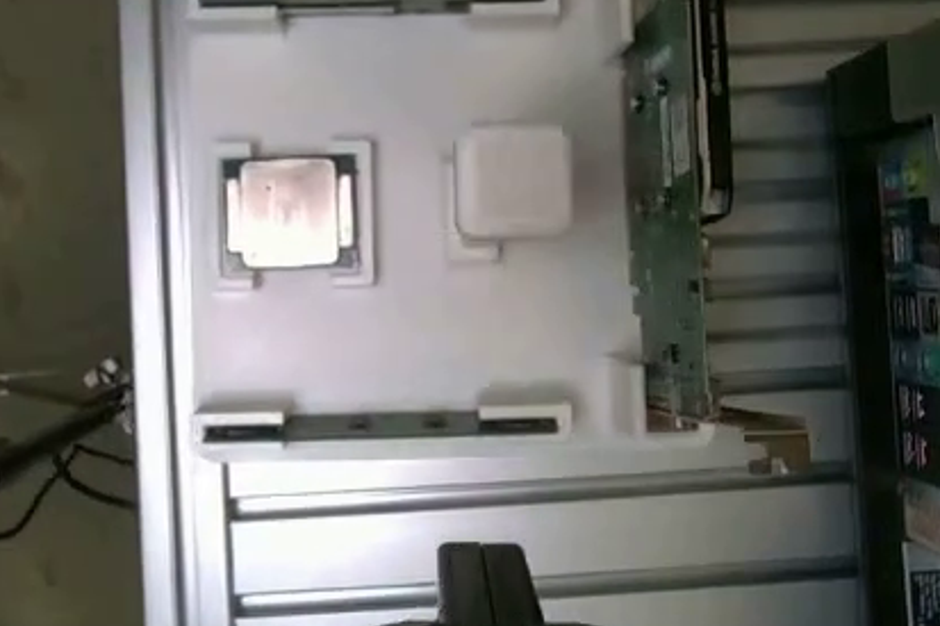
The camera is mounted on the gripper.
Input: Find the true width of the square silver processor chip. (Unit: cm) Number only.
Output: 5
Input: Range to the square silver processor chip (cm)? Number only.
Output: 35
Input: Where along the depth axis is the green expansion card, counting from the camera (cm)? Number only.
Output: 30
Input: How far off is the green expansion card near (677, 76) from the square silver processor chip near (287, 206) (cm)? Number only.
Output: 15
